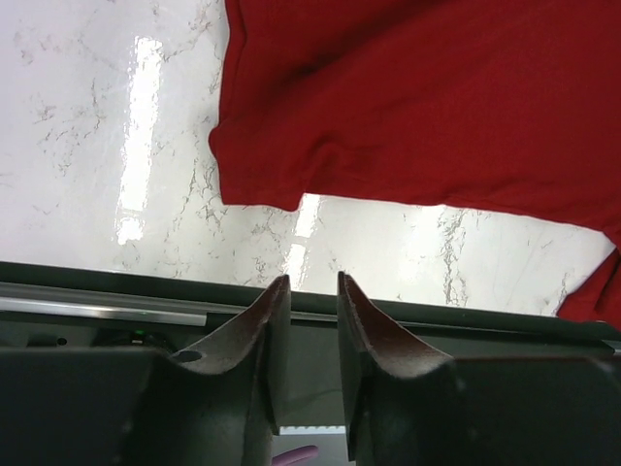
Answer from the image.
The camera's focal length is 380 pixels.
Query: how much further forward from fingertips to the red cloth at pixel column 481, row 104
Result: 0.183 meters
Query: Side of the red cloth with respect to the end effector: left or right?
Result: right
